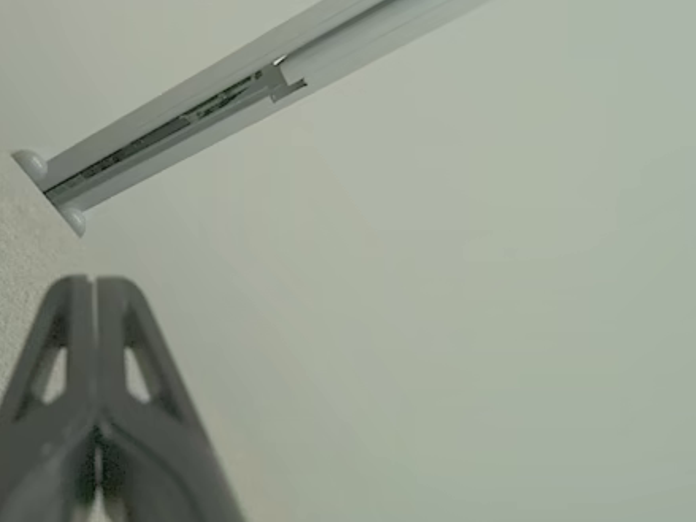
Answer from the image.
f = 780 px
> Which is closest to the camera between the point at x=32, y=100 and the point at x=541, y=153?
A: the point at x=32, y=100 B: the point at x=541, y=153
A
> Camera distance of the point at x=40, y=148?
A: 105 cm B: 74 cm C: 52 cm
B
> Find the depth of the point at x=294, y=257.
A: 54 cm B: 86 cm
B
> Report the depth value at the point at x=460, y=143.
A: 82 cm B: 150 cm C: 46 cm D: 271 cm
A
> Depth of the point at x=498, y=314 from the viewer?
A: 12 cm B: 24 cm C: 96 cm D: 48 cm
C
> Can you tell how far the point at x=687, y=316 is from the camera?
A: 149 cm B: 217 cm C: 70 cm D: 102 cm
D
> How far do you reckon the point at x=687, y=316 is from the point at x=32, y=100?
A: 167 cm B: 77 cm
B
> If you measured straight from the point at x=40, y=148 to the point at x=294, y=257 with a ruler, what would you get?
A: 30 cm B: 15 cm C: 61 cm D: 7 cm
A
